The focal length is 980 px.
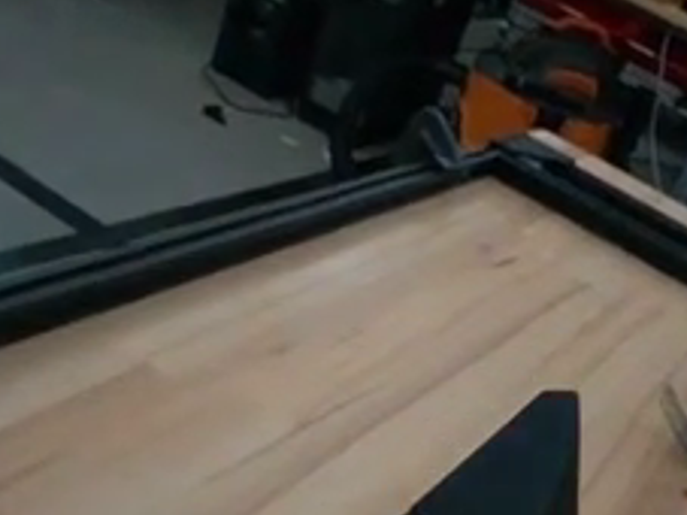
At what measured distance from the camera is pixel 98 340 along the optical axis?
476 millimetres

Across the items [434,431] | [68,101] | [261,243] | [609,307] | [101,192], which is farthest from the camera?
[68,101]

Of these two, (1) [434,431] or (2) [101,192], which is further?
(2) [101,192]

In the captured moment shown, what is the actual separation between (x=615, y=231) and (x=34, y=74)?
8.094 feet

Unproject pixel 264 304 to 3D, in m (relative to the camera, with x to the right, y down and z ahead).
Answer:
(-0.038, 0.025, 0.542)

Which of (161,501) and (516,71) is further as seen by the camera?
(516,71)

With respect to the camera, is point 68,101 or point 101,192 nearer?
point 101,192

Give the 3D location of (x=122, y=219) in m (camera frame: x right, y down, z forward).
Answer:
(-0.475, -0.084, 2.401)

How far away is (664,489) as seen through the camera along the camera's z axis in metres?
0.484

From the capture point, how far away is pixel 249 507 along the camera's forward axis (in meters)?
0.406

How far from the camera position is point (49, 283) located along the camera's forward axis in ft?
1.574

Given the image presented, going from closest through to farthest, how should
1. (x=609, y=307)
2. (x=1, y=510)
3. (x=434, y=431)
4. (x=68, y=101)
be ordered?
(x=1, y=510) → (x=434, y=431) → (x=609, y=307) → (x=68, y=101)

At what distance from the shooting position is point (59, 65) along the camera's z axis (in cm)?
304.9

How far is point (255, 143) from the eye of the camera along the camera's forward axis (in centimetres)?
297.6

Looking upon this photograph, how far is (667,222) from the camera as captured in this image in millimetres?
791

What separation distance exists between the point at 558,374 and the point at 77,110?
96.01 inches

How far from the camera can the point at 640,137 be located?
10.212 ft

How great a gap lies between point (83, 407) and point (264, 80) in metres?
2.910

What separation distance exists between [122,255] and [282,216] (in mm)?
117

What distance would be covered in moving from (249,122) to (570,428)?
9.990 ft

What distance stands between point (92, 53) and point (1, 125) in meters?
0.667

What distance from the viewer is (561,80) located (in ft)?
9.448

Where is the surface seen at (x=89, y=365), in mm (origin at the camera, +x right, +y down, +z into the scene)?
(-104, 47, 458)
